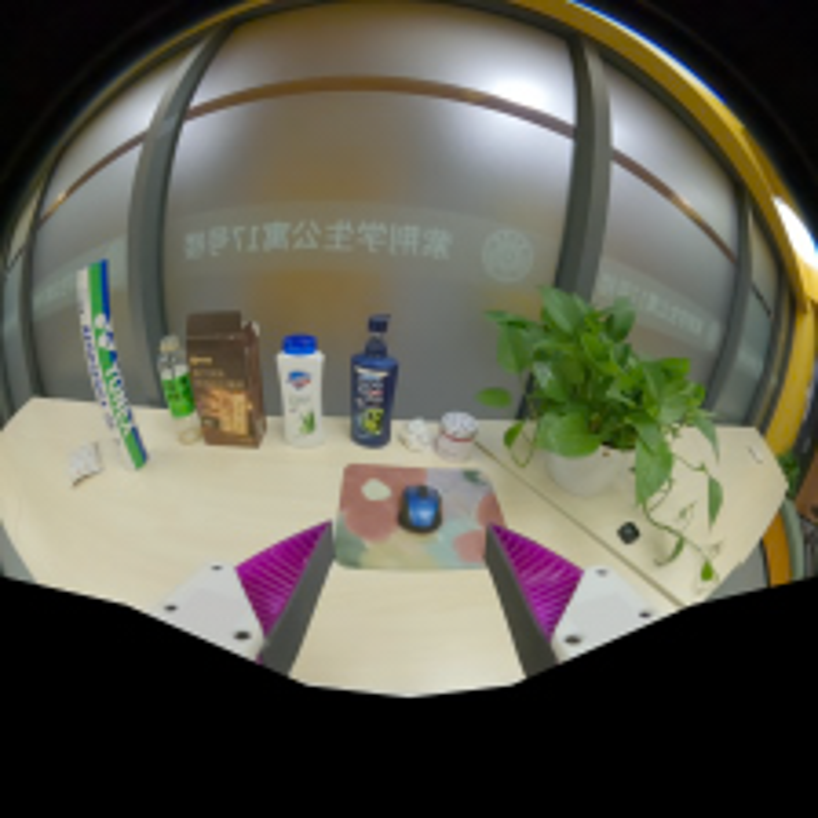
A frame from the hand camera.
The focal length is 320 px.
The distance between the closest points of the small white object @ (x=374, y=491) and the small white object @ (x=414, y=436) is 4.2 in.
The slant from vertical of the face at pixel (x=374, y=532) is 90°.
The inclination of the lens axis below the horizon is 31°.
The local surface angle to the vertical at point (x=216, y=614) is 62°.
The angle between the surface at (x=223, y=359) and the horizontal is 90°.
